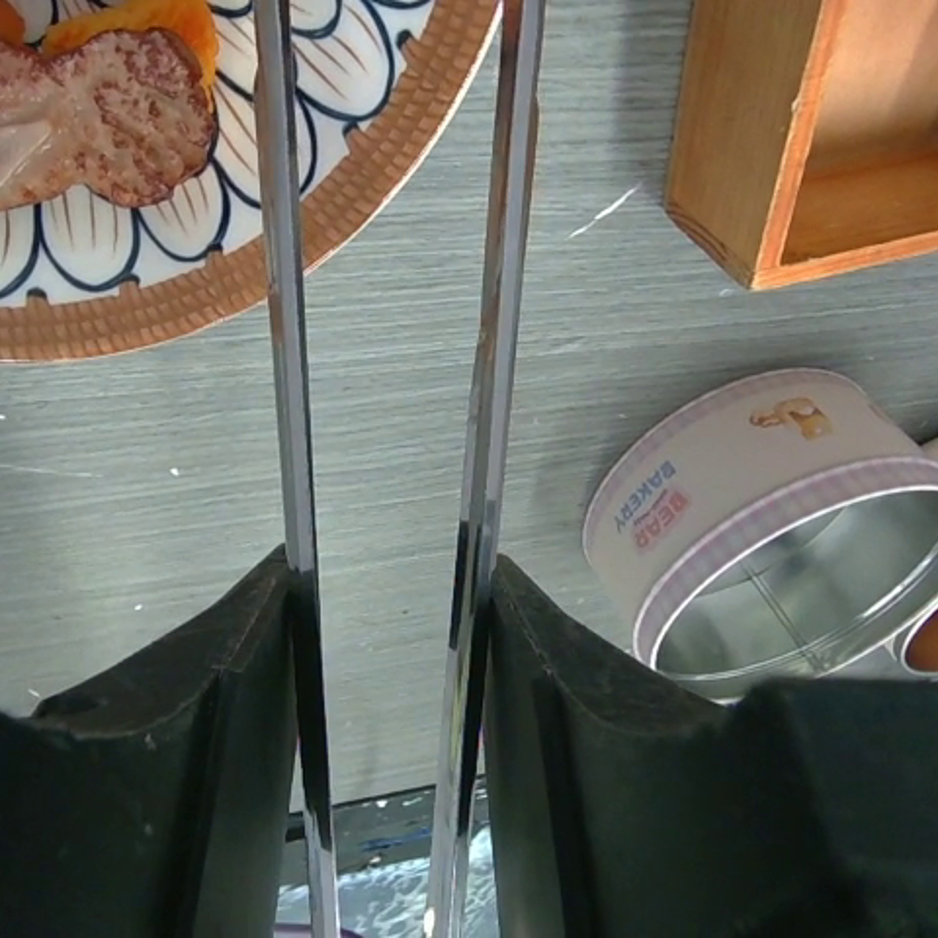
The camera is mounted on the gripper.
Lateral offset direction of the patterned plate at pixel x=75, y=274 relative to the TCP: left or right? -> For the patterned plate at pixel x=75, y=274, it's left.
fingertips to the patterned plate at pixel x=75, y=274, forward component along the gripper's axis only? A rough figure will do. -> Around 7cm to go.
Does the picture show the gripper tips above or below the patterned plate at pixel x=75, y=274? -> The gripper tips appear below the patterned plate at pixel x=75, y=274 in the picture.
